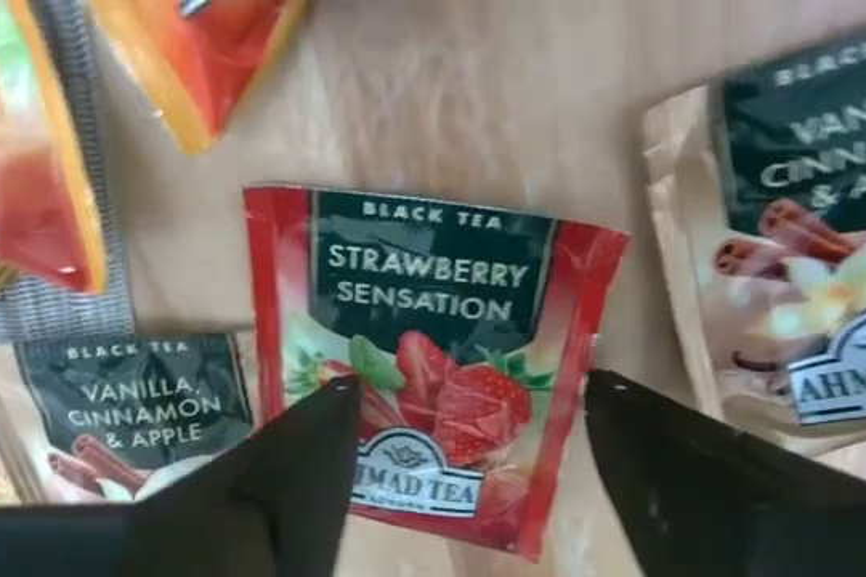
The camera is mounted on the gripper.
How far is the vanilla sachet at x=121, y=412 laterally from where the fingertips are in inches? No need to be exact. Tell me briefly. Roughly 3 inches left.
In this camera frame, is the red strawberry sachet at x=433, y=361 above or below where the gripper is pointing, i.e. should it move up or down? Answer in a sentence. The answer is up.
